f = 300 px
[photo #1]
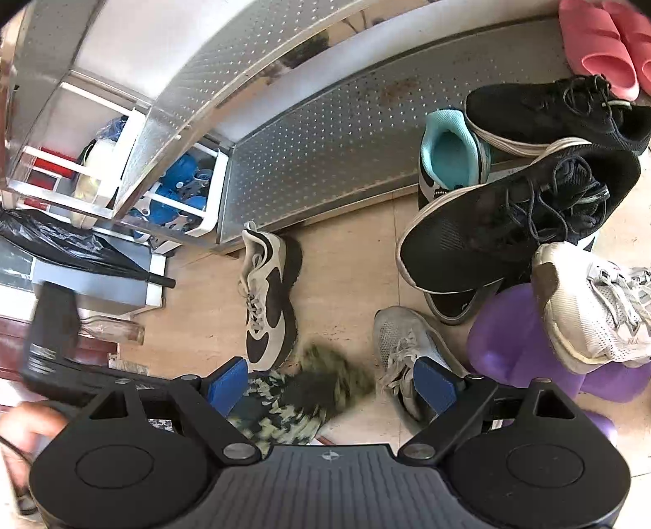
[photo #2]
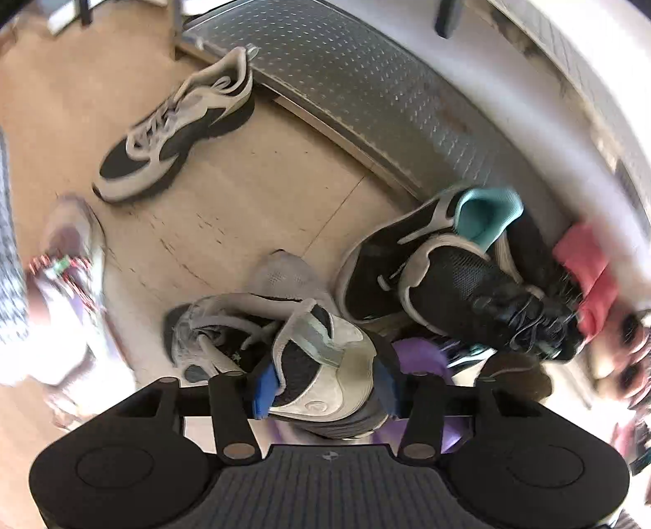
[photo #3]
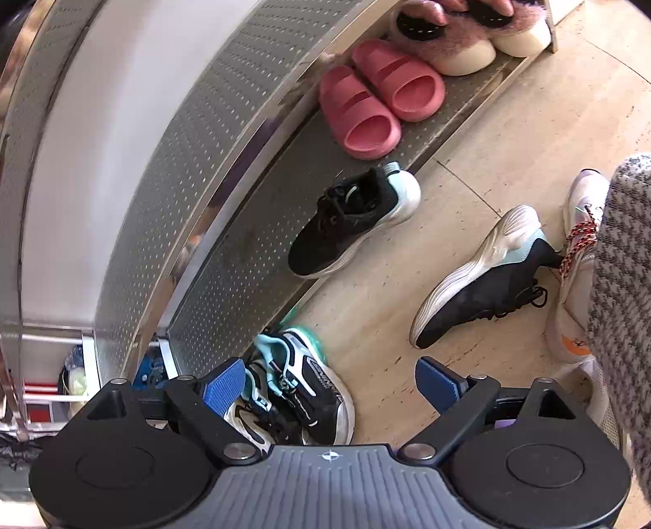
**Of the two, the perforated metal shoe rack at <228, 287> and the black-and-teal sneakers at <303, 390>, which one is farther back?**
perforated metal shoe rack

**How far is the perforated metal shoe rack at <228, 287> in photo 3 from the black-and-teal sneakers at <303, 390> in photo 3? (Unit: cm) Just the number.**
30.7

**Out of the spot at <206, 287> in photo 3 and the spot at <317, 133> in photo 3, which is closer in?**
spot at <317, 133> in photo 3

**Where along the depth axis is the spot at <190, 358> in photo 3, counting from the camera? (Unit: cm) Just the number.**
75.5

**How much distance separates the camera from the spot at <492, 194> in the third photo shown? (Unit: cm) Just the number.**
40.1

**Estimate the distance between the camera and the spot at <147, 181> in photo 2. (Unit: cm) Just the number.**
31.0

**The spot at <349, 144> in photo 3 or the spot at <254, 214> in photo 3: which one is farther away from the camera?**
spot at <254, 214> in photo 3

